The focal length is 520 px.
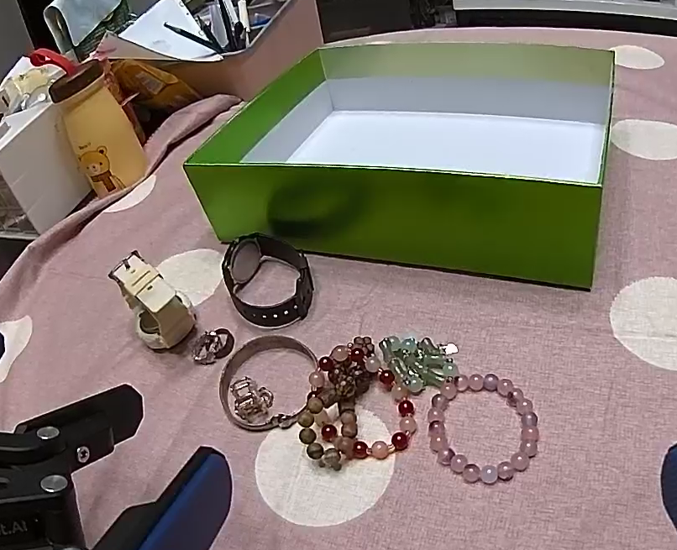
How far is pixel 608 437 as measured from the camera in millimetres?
208

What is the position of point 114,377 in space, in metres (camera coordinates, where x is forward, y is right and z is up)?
(0.324, -0.155, -0.066)

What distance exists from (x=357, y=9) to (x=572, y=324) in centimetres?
180.5

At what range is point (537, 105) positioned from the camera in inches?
16.05

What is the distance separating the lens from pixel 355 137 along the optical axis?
1.513 feet

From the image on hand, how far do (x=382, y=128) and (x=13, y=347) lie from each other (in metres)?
0.385

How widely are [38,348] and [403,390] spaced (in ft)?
1.014

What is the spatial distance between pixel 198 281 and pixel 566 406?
0.264m

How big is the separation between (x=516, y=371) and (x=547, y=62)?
27.2 centimetres

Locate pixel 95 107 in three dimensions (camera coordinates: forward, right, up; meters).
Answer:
(0.469, -0.256, 0.169)

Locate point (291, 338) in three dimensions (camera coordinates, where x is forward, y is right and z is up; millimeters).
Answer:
(298, -27, -36)

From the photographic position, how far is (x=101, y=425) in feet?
0.472

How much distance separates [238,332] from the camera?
324 millimetres

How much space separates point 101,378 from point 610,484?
12.45 inches

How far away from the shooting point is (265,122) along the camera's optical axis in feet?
1.395

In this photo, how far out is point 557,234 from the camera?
25.5cm

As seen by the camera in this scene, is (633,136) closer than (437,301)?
No

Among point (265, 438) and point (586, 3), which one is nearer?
point (265, 438)

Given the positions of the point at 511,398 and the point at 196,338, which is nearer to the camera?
the point at 511,398

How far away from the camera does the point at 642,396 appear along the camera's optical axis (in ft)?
0.708

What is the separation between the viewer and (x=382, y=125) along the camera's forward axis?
46.7 cm

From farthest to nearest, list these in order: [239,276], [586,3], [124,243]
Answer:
1. [586,3]
2. [124,243]
3. [239,276]

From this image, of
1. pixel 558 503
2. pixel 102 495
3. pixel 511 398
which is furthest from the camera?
pixel 102 495
